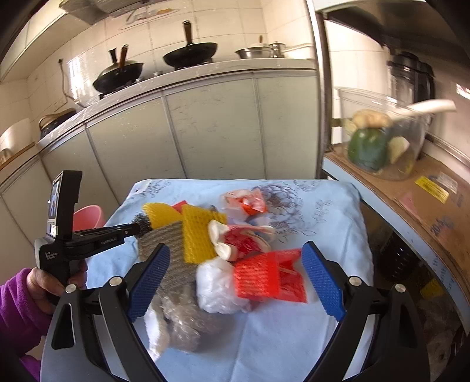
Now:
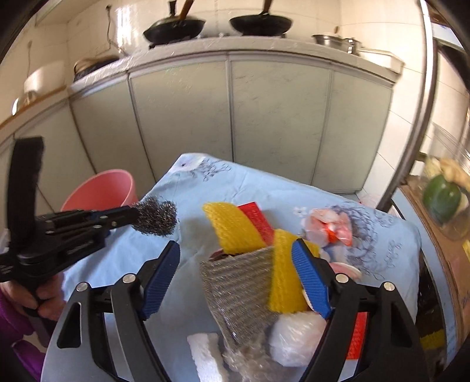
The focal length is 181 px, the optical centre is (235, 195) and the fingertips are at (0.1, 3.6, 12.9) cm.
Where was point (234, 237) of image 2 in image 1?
[160, 219]
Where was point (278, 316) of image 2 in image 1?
[195, 268]
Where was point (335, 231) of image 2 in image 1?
[251, 204]
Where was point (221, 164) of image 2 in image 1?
[163, 182]
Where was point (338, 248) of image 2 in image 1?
[260, 219]
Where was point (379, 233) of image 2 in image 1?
[303, 197]
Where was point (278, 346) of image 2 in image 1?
[199, 294]
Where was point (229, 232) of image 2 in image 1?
[157, 217]
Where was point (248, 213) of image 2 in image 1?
[179, 208]
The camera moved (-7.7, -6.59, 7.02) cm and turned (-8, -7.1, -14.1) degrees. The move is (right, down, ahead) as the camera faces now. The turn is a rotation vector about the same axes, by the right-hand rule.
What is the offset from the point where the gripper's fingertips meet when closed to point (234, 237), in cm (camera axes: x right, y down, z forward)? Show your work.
In image 1: (160, 219)
Lens distortion: small
Without the rotation = (160, 219) rotated by (8, 7.1, 14.1) degrees = (185, 178)
Shift in y = 178 - 237 = -59 px
Pixels from centre = 178 - 195 = -17 px
Depth = (focal length * move down - pixels from centre * move ahead) / shift = (181 * (-6.59) - (-17) * 7.02) / (-59) = (-1192.79 - (-119.34)) / (-59) = -1073.45 / (-59) = 18.2 cm
Right of the camera = (x - centre x) * depth / focal length = (234 - 235) * 18.2 / 181 = -0.1 cm
Down from the camera = (y - centre y) * depth / focal length = (237 - 195) * 18.2 / 181 = 4.2 cm
From the fingertips = (right, down, depth) - fingertips = (-0.1, 4.2, 18.2) - (0.1, 3.6, 12.9) = (-0.2, 0.6, 5.3) cm
Between the fingers? no
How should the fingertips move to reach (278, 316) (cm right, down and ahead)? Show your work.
In image 1: (195, 268)
Lens distortion: too large to triangulate
Depth ~ 13.7 cm
Right of the camera ~ 3.9 cm
Down from the camera ~ 11.2 cm
From the fingertips = (right, down, depth) - fingertips = (3.9, 11.2, 13.7) - (0.1, 3.6, 12.9) = (3.8, 7.6, 0.8) cm
Between the fingers? no
